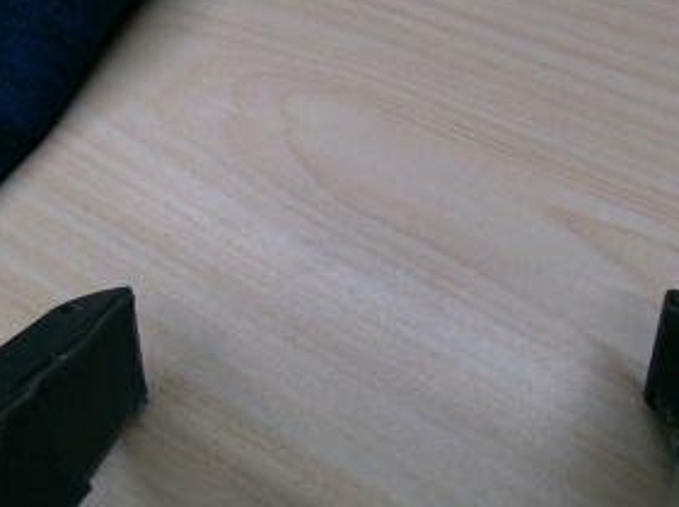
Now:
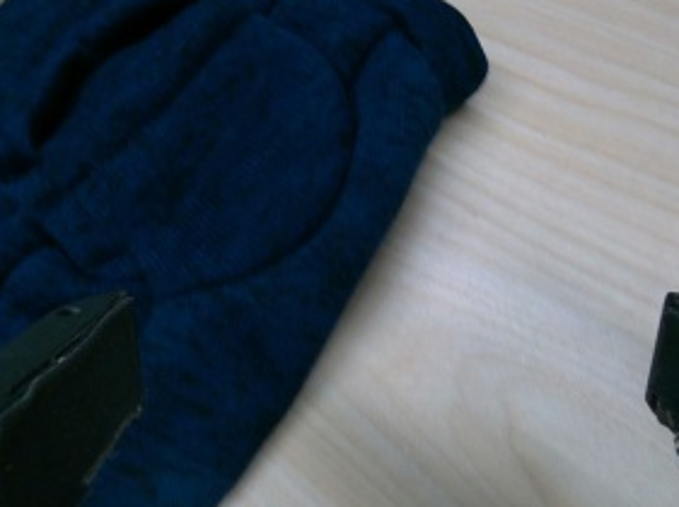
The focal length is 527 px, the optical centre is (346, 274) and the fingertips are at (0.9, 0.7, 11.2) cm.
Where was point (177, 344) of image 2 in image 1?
out of view
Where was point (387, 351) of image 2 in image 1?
[158, 79]
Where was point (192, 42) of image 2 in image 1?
out of view
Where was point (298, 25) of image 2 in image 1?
out of view
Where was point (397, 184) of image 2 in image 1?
out of view
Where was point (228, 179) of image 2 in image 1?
out of view
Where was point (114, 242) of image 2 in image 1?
out of view
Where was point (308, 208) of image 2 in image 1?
out of view
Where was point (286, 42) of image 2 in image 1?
out of view
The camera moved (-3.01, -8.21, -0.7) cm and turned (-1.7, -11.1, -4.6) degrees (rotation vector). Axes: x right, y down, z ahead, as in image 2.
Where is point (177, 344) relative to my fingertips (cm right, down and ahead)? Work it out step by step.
In image 1: out of view, so can't triangulate
Depth ≈ 14.7 cm
Right of the camera = (x - centre x) * depth / focal length = (177 - 346) * 14.7 / 527 = -4.7 cm
Down from the camera = (y - centre y) * depth / focal length = (344 - 274) * 14.7 / 527 = 2.0 cm
From the fingertips = (right, down, depth) - fingertips = (-4.7, 2.0, 14.7) - (0.9, 0.7, 11.2) = (-5.6, 1.3, 3.5) cm
Would the fingertips close on that exact spot? no
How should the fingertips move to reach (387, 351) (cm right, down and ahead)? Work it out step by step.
In image 1: (158, 79)
Lens distortion: small
Without the rotation = (158, 79) rotated by (1.7, 11.1, 4.6) degrees = (281, 60)
Shift in y = 60 - 351 = -291 px
Pixels from centre = 60 - 274 = -214 px
Depth = (focal length * move down - pixels from centre * move ahead) / shift = (527 * (-8.21) - (-214) * (-0.7)) / (-291) = (-4326.67 - 149.8) / (-291) = -4476.47 / (-291) = 15.4 cm
Right of the camera = (x - centre x) * depth / focal length = (387 - 346) * 15.4 / 527 = 1.2 cm
Down from the camera = (y - centre y) * depth / focal length = (351 - 274) * 15.4 / 527 = 2.3 cm
From the fingertips = (right, down, depth) - fingertips = (1.2, 2.3, 15.4) - (0.9, 0.7, 11.2) = (0.3, 1.6, 4.2) cm
Would the fingertips close on that exact spot? no
